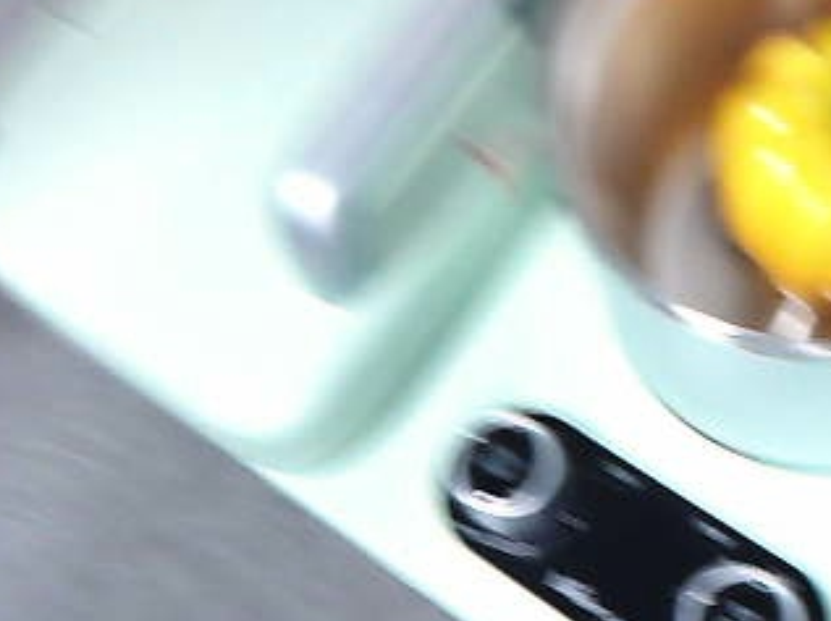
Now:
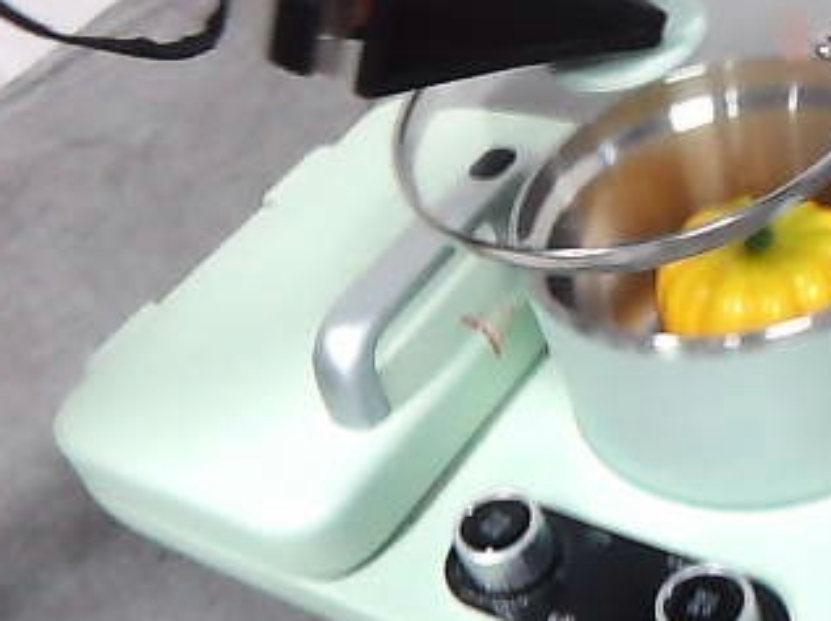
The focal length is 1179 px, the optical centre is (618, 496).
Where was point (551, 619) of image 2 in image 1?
[559, 583]
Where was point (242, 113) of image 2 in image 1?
out of view
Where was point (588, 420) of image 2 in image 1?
[624, 337]
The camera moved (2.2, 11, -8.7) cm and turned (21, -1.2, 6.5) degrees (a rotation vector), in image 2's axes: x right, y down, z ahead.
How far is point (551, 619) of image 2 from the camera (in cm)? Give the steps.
In image 1: (559, 583)
Lens distortion: small
Without the rotation = (559, 583) rotated by (-21, 1.2, -6.5) degrees = (617, 1056)
Disparity in y = 1056 - 619 = 437 px
Pixels from centre = 1056 - 496 = 560 px
Depth = (focal length * move down - pixels from centre * move ahead) / disparity = (1179 * 11 - 560 * (-8.7)) / 437 = (12969 - (-4872)) / 437 = 17841 / 437 = 40.8 cm
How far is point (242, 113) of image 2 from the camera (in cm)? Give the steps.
In image 1: out of view, so can't triangulate
Depth ~ 80.1 cm
